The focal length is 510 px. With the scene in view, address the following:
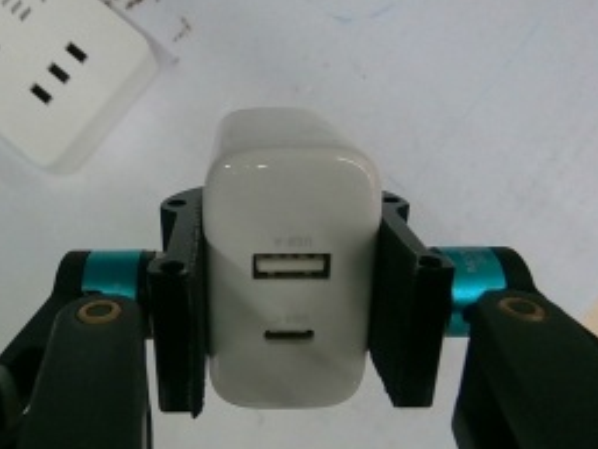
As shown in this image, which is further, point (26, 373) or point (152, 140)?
point (152, 140)

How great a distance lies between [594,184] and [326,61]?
0.168 metres

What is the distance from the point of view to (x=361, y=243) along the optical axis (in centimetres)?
9.7

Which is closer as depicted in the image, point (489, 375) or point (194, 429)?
point (489, 375)

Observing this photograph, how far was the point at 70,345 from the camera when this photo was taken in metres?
0.063

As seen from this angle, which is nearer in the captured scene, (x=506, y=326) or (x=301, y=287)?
(x=506, y=326)

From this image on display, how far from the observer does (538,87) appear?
12.30 inches

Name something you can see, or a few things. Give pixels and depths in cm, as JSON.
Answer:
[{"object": "charger", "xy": [292, 266], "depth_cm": 9.7}]

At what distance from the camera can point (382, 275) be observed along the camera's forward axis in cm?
9.9

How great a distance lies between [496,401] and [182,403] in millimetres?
50

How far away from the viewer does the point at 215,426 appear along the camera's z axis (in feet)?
0.903

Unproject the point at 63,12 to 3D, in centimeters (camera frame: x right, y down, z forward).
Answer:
(-12.2, -11.1, 25.0)

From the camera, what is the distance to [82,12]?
252 millimetres

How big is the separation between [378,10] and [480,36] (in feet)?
0.200

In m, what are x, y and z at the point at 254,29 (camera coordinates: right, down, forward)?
(-0.026, -0.113, 0.292)

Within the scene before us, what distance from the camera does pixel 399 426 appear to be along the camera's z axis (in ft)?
0.949

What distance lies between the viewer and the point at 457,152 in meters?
0.303

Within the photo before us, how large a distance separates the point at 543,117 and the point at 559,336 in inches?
10.69
